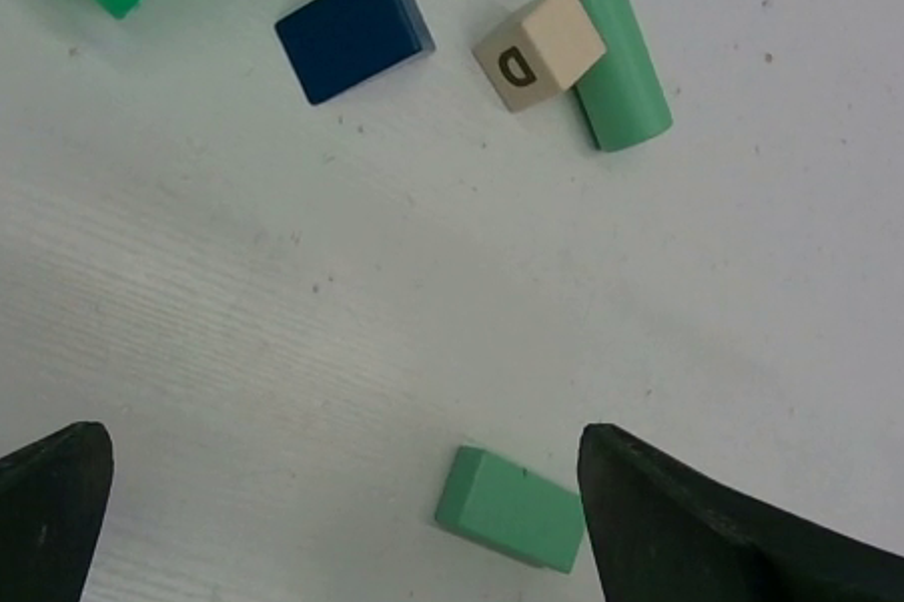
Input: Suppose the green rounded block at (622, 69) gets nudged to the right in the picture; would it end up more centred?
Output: No.
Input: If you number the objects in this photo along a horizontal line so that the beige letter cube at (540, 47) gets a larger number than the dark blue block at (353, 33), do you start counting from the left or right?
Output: Left.
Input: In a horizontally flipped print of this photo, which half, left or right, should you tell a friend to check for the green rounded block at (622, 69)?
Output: Left.
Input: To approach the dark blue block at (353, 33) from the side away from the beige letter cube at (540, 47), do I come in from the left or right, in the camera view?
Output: Left.
